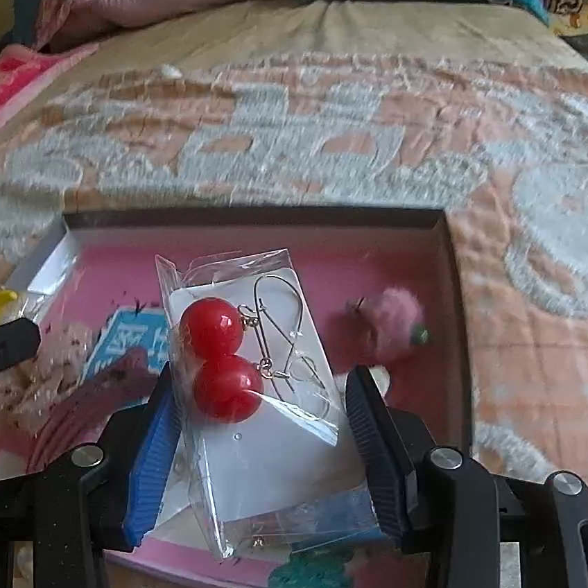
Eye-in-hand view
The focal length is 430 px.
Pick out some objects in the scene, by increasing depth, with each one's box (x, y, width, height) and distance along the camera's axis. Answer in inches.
- pink plush ball: [356, 286, 73, 77]; 8.1 in
- blue card: [83, 306, 85, 73]; 10.7 in

